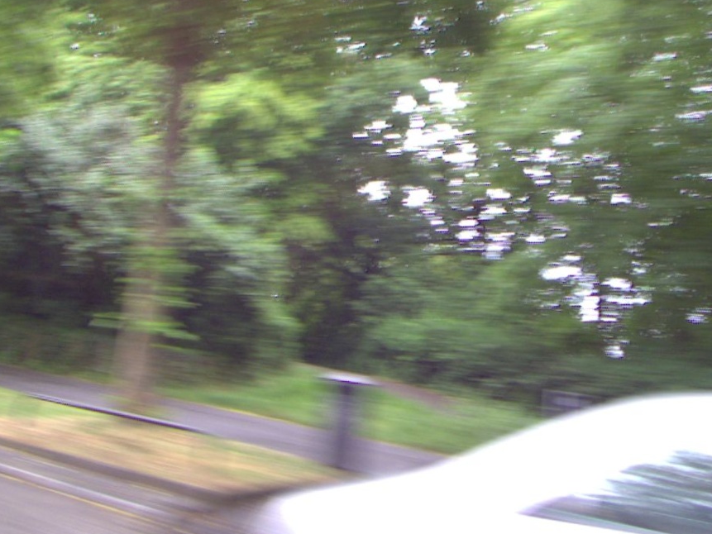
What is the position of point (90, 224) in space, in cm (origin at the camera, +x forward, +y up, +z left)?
(1825, 85, 577)

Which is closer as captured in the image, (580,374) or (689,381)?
(689,381)

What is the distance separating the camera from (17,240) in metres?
18.0

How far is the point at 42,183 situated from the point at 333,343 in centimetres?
1193

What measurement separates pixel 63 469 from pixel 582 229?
11652 mm

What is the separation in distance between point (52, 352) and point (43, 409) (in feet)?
24.4

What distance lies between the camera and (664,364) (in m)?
14.6

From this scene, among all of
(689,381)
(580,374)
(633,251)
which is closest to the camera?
(689,381)

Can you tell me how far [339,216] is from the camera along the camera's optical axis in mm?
26261

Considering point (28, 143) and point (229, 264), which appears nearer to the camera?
point (229, 264)

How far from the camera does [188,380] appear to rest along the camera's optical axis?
1594 centimetres

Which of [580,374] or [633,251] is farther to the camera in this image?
[580,374]

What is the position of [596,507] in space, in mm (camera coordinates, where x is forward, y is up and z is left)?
(3114, -912, -951)

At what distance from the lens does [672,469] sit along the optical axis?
9.69 ft

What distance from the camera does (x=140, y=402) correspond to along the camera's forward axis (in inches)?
367

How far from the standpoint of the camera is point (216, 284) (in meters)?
16.5

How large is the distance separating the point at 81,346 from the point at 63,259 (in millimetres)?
2093

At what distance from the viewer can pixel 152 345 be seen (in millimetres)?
9456

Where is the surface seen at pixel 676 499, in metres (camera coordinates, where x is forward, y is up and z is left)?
(4.06, -1.16, -1.66)

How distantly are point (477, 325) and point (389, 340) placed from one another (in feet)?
10.3

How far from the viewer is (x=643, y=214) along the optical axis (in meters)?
14.8

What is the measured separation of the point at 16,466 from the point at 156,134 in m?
3.84

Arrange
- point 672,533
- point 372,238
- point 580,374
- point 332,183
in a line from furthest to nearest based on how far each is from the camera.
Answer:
1. point 372,238
2. point 332,183
3. point 580,374
4. point 672,533
